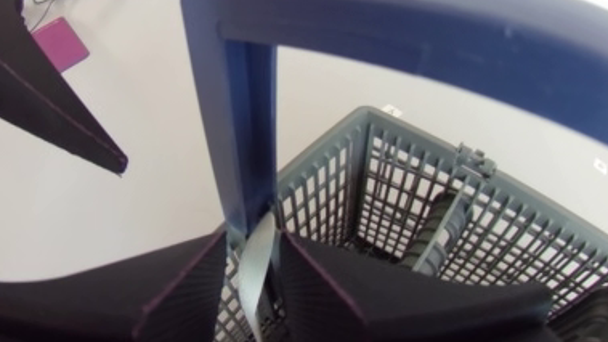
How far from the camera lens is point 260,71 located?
0.085m

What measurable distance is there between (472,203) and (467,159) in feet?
0.073

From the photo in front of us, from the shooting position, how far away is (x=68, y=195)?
28.6 centimetres

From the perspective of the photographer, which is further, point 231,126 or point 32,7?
point 32,7

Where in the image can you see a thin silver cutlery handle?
[254,315]

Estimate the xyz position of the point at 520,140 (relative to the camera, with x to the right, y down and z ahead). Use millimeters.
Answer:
(211, -25, 308)

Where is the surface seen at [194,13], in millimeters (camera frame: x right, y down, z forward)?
(-23, -34, 71)

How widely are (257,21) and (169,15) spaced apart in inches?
20.68

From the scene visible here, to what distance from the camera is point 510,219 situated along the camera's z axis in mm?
149

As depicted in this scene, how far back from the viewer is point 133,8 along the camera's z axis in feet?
1.754

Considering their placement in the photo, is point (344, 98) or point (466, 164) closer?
point (466, 164)

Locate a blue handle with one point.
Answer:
(482,34)

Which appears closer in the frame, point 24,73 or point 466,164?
point 24,73

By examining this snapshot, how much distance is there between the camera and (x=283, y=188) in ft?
0.498

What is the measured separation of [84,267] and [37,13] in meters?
0.705

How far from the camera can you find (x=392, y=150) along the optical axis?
0.580 ft

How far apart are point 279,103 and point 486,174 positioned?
0.780ft

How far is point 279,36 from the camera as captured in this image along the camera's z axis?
0.201 ft

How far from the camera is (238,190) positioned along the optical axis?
0.114 meters
